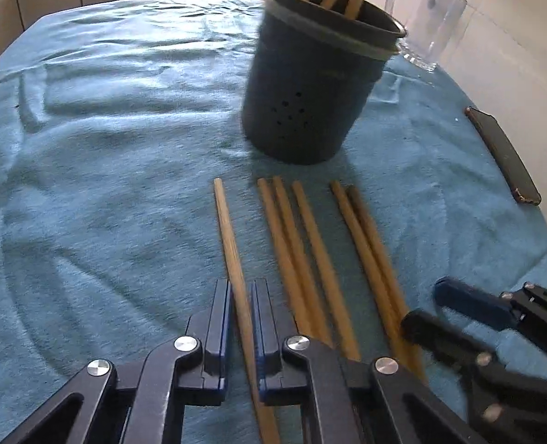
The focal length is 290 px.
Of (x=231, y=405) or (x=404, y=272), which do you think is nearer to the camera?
(x=231, y=405)

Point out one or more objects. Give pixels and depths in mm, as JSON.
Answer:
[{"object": "blue cloth", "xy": [69, 193], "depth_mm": 132}, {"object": "dark perforated holder", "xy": [313, 87], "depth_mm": 132}]

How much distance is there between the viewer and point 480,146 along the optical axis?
285 mm

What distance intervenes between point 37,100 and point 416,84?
1.415 ft

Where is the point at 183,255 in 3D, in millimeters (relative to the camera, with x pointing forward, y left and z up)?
(134, 44, -17)

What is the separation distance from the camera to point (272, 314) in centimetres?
9.7

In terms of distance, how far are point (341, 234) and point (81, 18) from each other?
0.435 meters

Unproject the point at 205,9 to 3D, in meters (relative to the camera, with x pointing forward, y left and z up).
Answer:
(0.307, 0.087, 0.298)

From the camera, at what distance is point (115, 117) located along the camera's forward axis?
0.552ft

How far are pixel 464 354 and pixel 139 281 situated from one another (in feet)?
0.514

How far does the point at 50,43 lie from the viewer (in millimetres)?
210

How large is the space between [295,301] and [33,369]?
134 mm

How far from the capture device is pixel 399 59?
14.01 inches

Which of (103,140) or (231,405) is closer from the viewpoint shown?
(231,405)

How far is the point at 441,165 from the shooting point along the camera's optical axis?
230 millimetres

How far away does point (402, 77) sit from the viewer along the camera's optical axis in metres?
0.314

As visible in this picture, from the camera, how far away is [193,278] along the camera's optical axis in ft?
0.426
